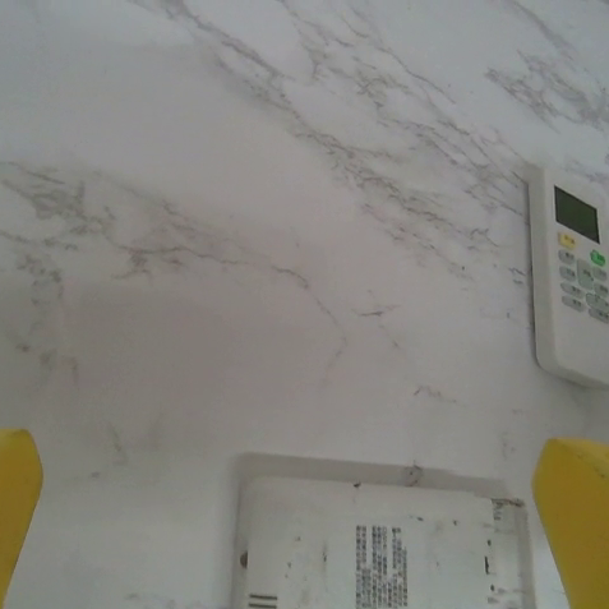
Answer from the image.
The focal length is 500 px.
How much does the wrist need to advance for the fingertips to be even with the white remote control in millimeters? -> Roughly 162 mm ahead of the tips.
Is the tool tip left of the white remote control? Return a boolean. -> true
